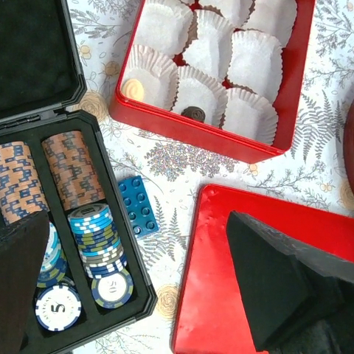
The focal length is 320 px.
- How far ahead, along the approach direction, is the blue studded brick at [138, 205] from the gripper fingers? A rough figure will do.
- 12 centimeters ahead.
